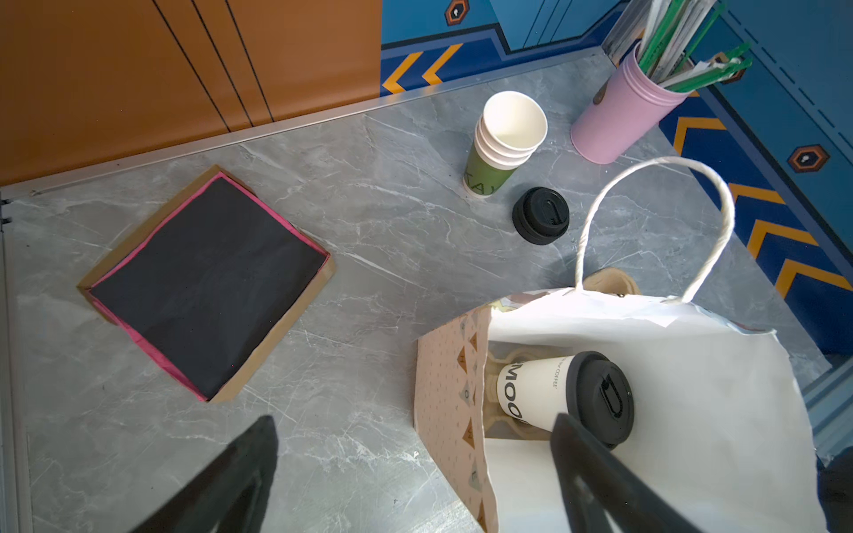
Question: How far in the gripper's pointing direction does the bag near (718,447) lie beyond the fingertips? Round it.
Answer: It's 8 cm.

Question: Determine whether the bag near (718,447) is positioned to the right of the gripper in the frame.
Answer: yes

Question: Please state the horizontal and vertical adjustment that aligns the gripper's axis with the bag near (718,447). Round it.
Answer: You'd move 23 cm right and 13 cm down.

